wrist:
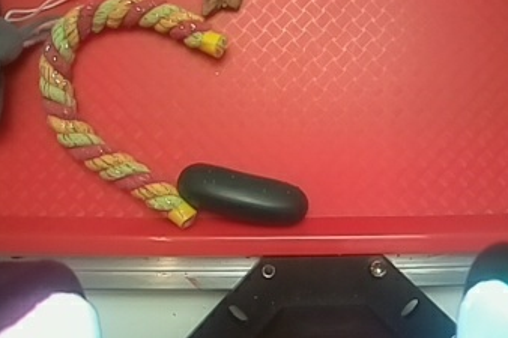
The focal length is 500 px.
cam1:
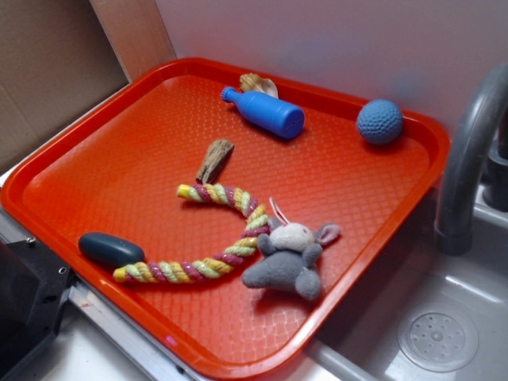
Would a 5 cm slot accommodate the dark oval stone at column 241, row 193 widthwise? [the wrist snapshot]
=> yes
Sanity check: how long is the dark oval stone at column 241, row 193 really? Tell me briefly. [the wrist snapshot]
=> Roughly 7.1 cm.
